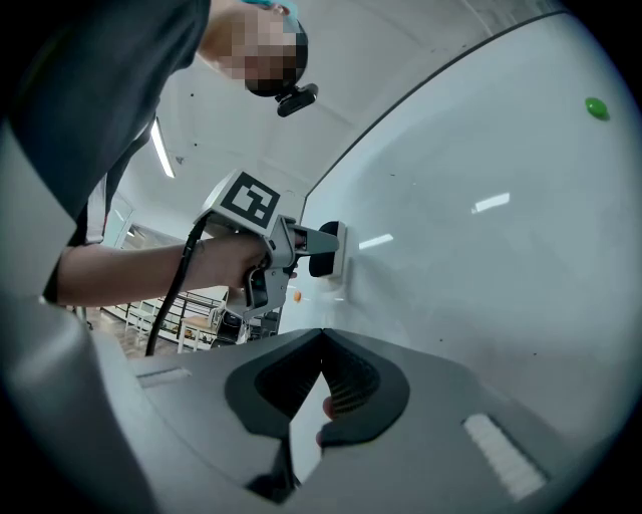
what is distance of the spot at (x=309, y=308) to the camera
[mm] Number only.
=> 313
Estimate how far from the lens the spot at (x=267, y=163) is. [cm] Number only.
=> 268.2
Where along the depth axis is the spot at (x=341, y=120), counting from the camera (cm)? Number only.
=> 183.2
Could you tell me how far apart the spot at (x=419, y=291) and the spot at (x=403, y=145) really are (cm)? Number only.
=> 26.2
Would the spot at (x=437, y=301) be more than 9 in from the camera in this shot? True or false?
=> false
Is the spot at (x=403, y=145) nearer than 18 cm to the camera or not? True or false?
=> false
